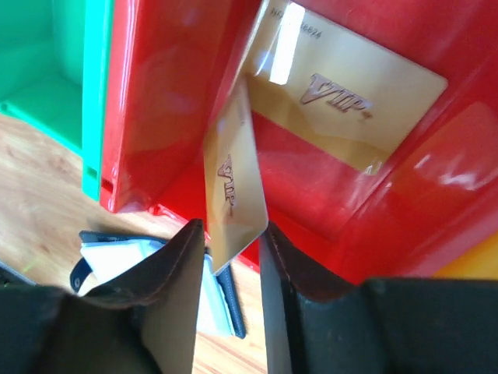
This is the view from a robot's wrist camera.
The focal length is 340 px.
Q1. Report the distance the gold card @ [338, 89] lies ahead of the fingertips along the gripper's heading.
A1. 50 mm

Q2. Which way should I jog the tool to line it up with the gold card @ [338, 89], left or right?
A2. right

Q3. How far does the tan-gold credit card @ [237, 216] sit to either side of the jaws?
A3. 9 mm right

